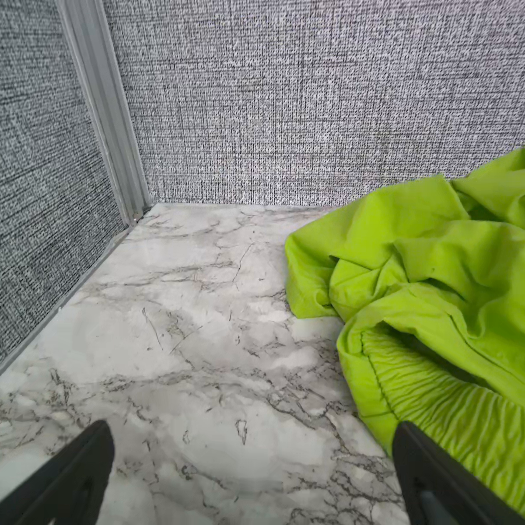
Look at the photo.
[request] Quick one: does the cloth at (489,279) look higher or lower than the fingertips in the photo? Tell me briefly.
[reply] The cloth at (489,279) is higher in the photo.
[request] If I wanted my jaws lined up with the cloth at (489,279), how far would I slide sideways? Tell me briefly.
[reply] Estimate: 16.9 cm right.
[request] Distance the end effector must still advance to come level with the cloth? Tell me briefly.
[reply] Something like 11.6 cm.
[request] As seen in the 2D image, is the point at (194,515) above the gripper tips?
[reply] No.
